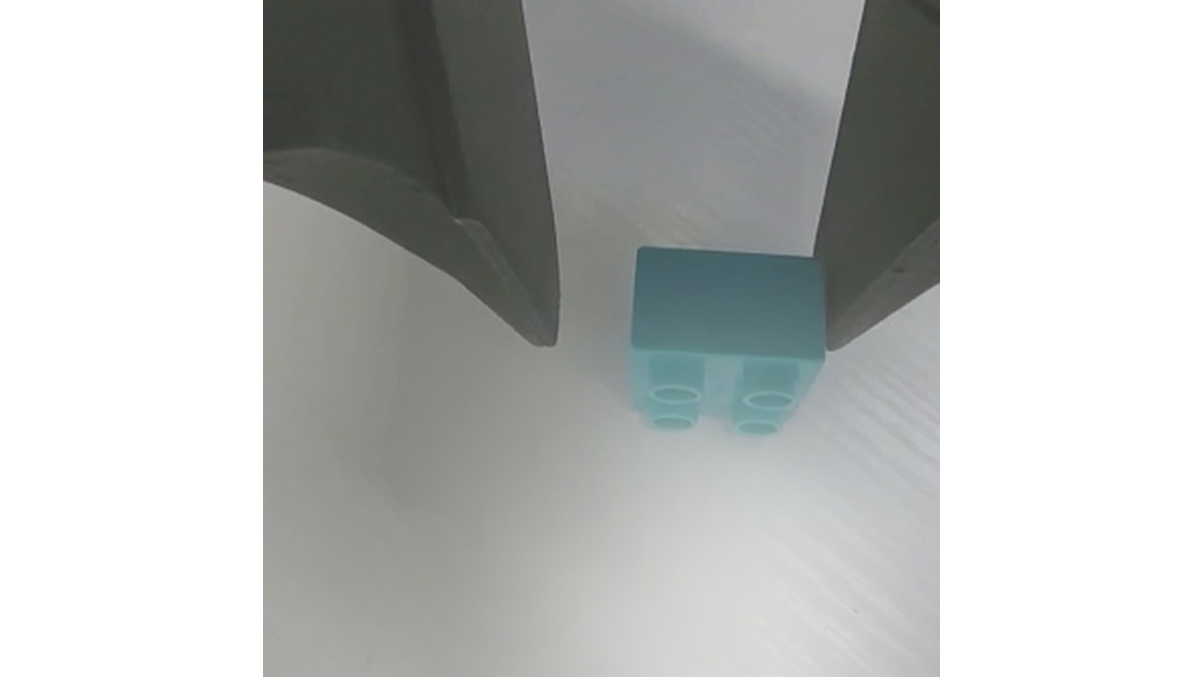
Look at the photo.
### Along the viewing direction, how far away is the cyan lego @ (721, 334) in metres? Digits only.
0.122

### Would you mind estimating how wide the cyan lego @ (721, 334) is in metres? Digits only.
0.030

